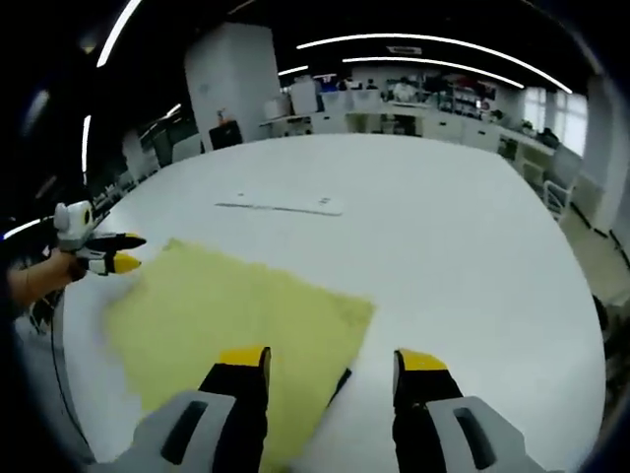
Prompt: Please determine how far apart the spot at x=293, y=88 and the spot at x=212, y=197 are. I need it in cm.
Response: 210.2

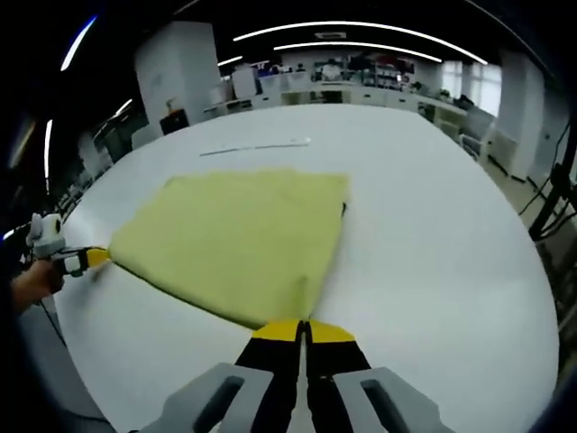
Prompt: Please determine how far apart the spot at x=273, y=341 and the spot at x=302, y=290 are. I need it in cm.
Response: 5.6

